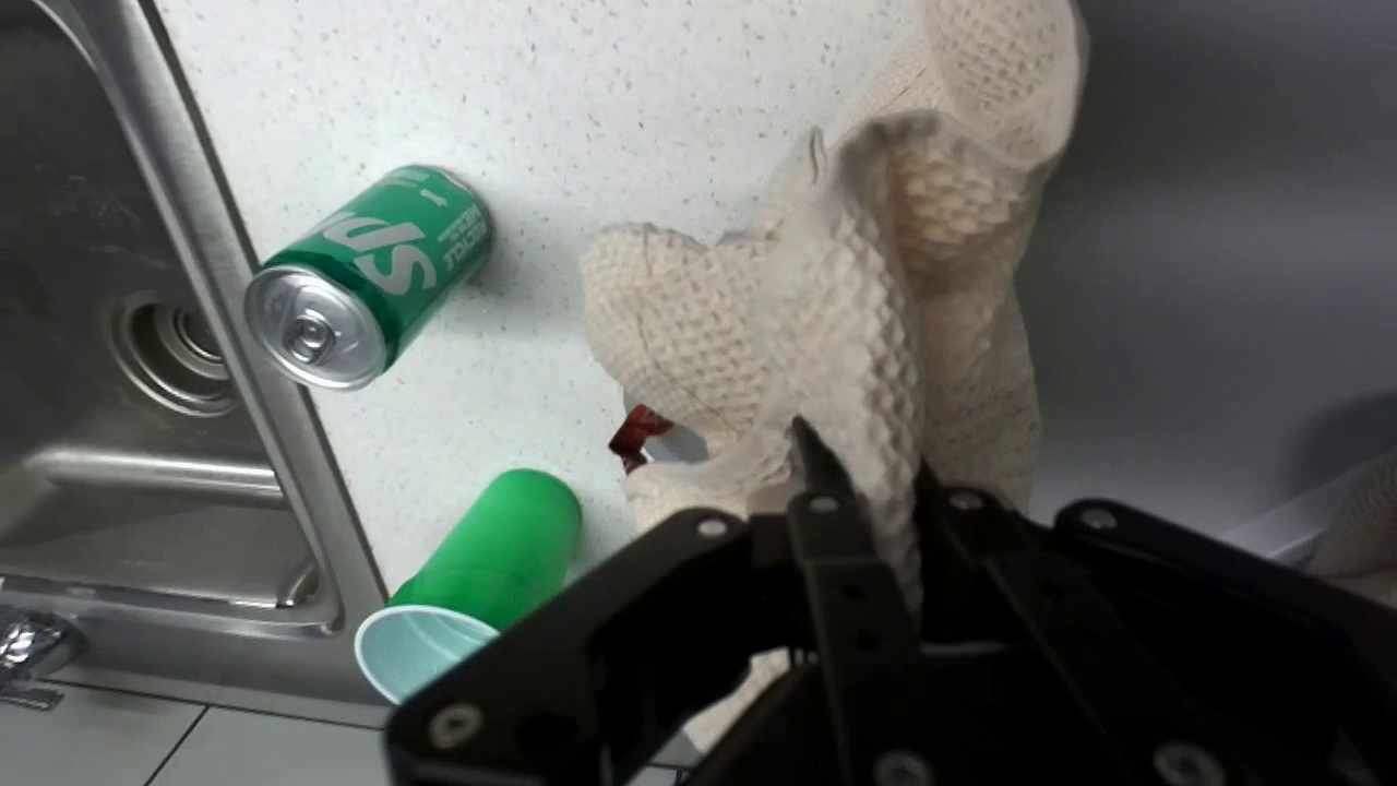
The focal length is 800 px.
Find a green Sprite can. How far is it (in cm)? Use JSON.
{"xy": [346, 293], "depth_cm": 28.0}
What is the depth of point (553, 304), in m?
0.390
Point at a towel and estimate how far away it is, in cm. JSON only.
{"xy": [836, 320], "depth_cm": 14.1}
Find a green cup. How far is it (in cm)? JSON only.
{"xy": [492, 574], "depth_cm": 38.5}
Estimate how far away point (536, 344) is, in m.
0.406
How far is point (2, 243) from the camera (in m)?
0.599
